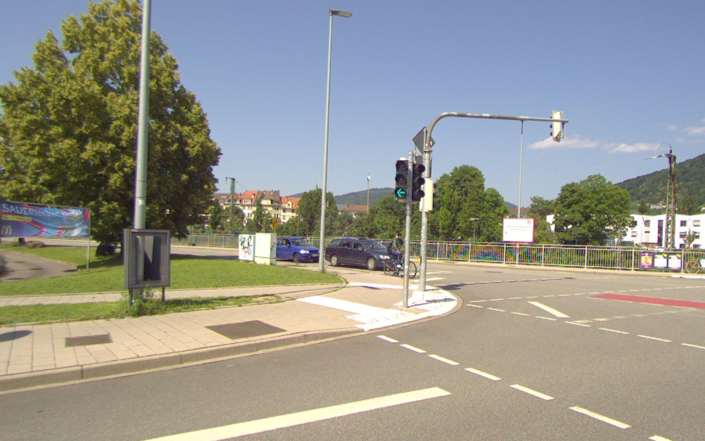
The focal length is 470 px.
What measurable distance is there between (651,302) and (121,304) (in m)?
11.7

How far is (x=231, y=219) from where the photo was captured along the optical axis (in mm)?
70201

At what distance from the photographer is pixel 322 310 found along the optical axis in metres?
8.50

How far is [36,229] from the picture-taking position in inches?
565

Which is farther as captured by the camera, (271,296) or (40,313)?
(271,296)

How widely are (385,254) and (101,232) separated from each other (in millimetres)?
13828

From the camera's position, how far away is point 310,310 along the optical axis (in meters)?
8.44

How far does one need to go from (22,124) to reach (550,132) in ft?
67.7

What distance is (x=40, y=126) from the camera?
66.0ft

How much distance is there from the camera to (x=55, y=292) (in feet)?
32.6

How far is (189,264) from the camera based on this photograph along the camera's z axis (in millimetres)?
16821

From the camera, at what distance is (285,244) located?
27.2 meters

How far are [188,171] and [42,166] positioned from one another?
21.2ft

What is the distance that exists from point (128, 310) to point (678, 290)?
15439 mm

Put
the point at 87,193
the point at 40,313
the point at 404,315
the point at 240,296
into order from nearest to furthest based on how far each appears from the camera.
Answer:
the point at 40,313 → the point at 404,315 → the point at 240,296 → the point at 87,193

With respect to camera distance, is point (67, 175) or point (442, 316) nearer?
point (442, 316)

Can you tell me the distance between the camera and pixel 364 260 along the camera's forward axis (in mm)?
22154

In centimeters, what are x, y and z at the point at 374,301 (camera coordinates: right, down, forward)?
(48, 168, 991)

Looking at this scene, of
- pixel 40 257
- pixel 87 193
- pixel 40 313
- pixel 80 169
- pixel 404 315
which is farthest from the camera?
pixel 40 257

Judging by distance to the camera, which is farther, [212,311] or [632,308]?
[632,308]

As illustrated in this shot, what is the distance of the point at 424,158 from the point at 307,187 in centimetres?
3057

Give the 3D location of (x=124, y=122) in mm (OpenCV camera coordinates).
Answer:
(-9338, -3831, 19460)

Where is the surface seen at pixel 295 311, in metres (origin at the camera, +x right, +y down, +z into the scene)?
(-0.99, 1.54, 8.18)
